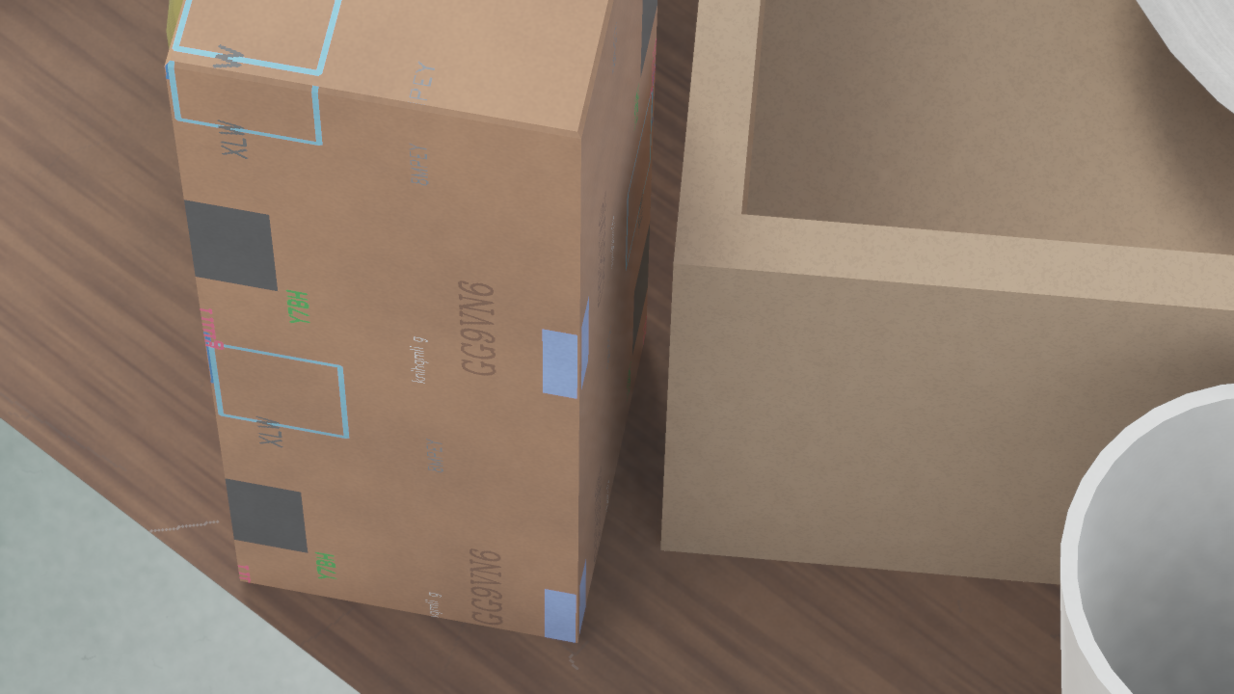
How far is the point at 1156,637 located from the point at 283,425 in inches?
6.91

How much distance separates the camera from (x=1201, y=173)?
0.963 meters

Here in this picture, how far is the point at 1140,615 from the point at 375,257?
0.178m

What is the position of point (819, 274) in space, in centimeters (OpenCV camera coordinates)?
(3.7, -1.3, 81.7)

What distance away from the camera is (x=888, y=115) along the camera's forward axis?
0.970 meters

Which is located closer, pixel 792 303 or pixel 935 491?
pixel 792 303

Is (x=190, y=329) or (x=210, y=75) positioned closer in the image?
(x=210, y=75)

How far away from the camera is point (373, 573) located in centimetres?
90.2

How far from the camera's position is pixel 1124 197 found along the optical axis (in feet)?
3.151

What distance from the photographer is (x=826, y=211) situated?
37.72 inches

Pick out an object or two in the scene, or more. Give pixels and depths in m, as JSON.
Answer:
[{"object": "box", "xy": [420, 288], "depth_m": 0.793}]

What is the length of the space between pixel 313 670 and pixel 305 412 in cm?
106.9

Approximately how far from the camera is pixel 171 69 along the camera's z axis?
2.440 ft

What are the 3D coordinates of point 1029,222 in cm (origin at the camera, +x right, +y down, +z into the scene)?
(8.7, -2.6, 95.7)

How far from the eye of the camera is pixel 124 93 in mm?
973

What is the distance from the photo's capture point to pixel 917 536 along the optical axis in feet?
2.976

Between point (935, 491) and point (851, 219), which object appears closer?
point (935, 491)

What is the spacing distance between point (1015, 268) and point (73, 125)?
24.4 cm
